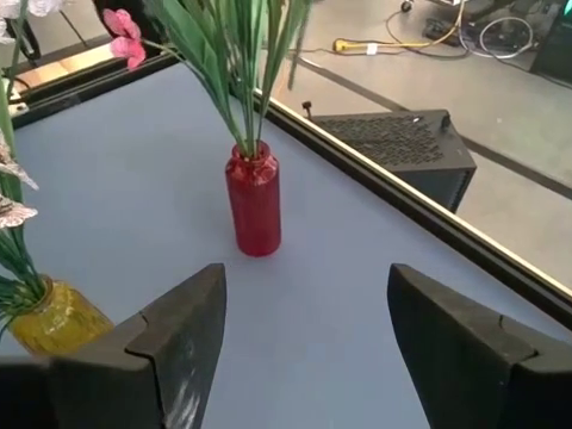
Left/right direction to push the red vase at <250, 173> to the yellow vase at <66, 322>: left.
best vertical move in the frame to get closer to the yellow vase at <66, 322>: down
Considering only the image's vertical axis, the way the red vase at <250, 173> lies from the yellow vase at <66, 322> is up.
